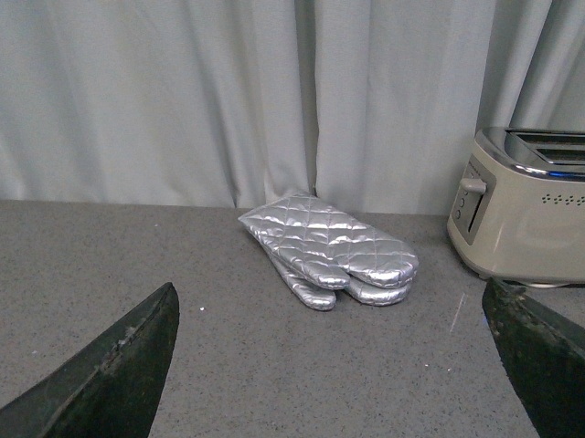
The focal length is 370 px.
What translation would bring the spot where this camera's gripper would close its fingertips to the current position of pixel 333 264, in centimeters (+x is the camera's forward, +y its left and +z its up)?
(40.3, -4.7, -3.7)

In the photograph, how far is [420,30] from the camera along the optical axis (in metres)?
0.52

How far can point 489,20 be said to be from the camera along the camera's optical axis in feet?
1.63

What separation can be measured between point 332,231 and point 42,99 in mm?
518

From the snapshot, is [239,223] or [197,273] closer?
[197,273]

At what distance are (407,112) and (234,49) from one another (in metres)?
0.29

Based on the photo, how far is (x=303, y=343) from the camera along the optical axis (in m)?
0.43

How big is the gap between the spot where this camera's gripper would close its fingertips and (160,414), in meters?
0.33

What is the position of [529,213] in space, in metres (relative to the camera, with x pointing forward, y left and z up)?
(0.459, -0.301, 0.014)

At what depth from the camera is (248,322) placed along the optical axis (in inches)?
17.99

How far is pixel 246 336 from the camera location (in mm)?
438

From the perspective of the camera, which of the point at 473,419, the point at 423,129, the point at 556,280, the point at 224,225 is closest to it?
the point at 473,419

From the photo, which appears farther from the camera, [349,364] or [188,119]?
[188,119]

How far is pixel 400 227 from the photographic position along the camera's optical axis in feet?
2.14

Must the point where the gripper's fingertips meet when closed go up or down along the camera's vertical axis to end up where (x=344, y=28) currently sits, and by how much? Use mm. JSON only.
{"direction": "up", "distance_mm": 290}

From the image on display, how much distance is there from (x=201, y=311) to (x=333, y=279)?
0.572ft

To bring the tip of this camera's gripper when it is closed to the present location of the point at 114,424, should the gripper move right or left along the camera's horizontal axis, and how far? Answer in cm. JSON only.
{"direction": "left", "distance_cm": 4.5}

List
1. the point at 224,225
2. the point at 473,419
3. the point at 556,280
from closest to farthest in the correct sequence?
the point at 473,419, the point at 556,280, the point at 224,225

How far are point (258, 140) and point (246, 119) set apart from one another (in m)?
0.04

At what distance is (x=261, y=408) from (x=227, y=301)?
0.522 ft

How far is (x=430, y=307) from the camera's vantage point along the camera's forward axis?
1.606 feet

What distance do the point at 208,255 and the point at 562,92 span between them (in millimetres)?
620

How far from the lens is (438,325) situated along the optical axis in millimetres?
461

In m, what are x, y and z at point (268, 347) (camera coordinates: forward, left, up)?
(0.426, 0.028, -0.144)

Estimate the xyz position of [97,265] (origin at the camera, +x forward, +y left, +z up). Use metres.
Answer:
(0.542, 0.291, -0.061)

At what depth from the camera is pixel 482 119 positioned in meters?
0.59

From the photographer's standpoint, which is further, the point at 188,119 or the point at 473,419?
the point at 188,119
